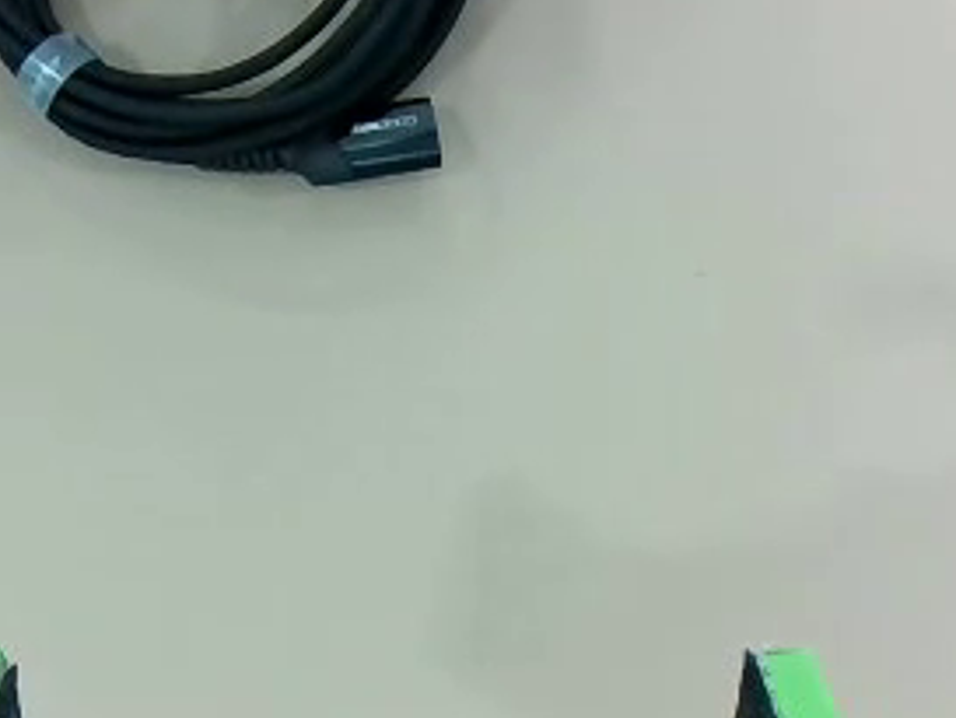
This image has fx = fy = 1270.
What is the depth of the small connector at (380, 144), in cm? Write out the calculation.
True size ≈ 3.4 cm
Endpoints: (289, 167), (435, 131)
Size in pixels = √((435 − 289)² + (167 − 131)²) = 150 px
Distance = focal length × true size ÷ size in pixels = 1270 × 3.4 ÷ 150 = 28.8 cm
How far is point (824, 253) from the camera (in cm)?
30.0
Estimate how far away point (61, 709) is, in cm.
29.0
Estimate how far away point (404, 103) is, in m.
0.290
